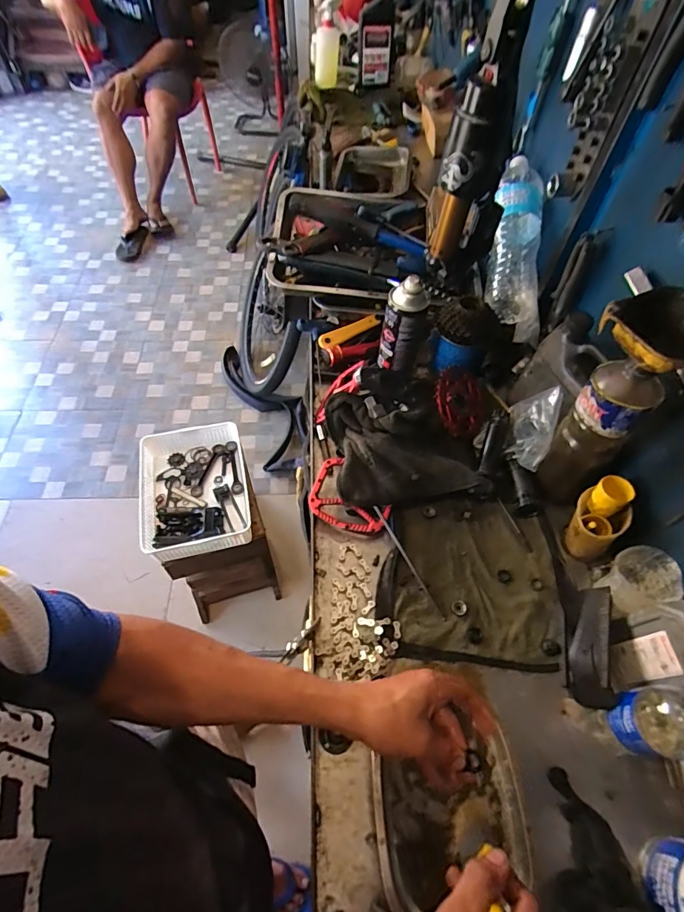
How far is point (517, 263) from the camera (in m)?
0.774
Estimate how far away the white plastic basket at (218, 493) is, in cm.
114.4
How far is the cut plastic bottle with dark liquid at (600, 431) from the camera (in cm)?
57.7
